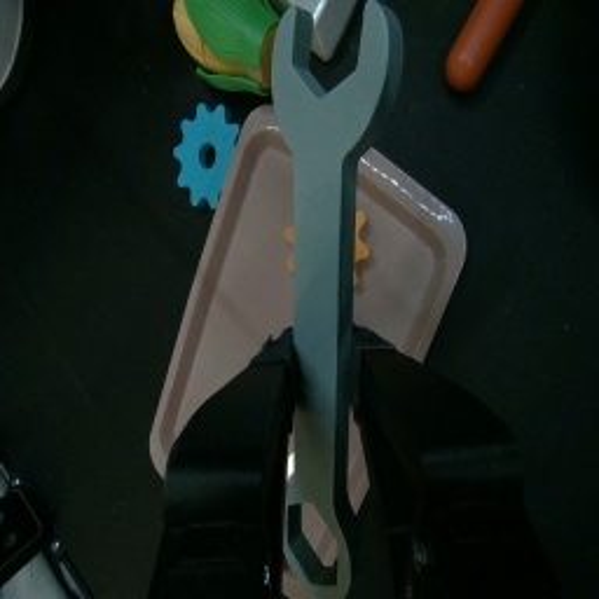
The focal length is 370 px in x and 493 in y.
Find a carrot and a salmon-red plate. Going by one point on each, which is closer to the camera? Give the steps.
Carrot: at (485, 36), depth ≈ 18.1 cm
Salmon-red plate: at (246, 317), depth ≈ 24.1 cm
Depths: 18.1 < 24.1
Closer to the camera: carrot
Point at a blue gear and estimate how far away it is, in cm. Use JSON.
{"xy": [209, 148], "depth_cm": 24.7}
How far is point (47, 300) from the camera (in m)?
0.30
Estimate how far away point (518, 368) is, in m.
0.19
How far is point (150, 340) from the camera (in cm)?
26.8
